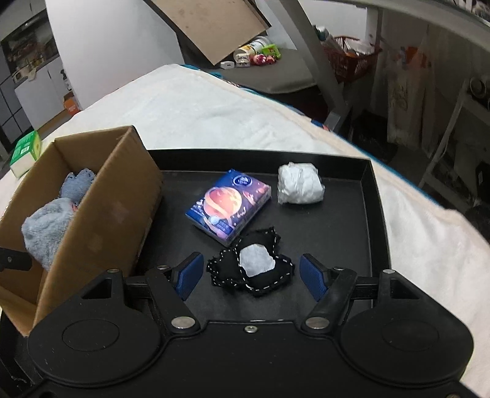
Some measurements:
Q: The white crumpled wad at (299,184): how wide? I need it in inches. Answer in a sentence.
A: A gripper closing on the white crumpled wad at (299,184) needs an opening of about 1.6 in.
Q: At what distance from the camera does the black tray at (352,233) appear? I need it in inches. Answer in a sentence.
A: The camera sees the black tray at (352,233) at a depth of 7.9 in.
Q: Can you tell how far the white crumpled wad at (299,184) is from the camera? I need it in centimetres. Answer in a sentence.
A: The white crumpled wad at (299,184) is at a depth of 20.8 cm.
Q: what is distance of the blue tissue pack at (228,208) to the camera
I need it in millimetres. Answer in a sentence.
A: From where the picture was taken, the blue tissue pack at (228,208) is about 206 mm away.
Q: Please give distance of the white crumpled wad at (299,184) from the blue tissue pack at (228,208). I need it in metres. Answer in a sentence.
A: The segment joining the white crumpled wad at (299,184) and the blue tissue pack at (228,208) has a length of 0.068 m.
